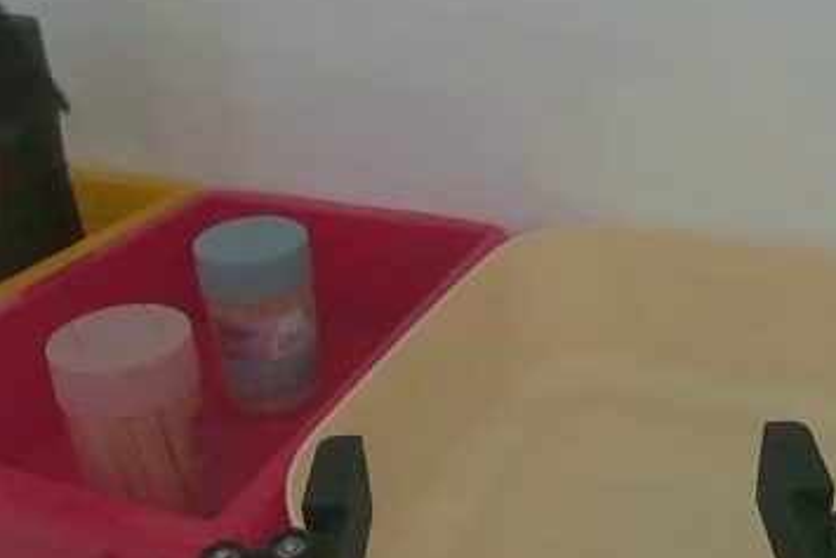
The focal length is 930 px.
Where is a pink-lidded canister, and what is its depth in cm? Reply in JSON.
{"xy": [128, 384], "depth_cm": 31.3}
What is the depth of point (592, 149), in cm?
43.3
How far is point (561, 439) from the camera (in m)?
0.407
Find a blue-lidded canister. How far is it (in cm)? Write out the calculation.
Pixel: (253, 262)
Edge pixels: (247, 217), (274, 411)
Size in the image = √((274 − 247)² + (411 − 217)²) = 196 px
Real size ≈ 8.8 cm
Depth = focal length × real size / size in the image = 930 × 8.8 / 196 = 41.8 cm
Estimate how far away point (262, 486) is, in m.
0.272
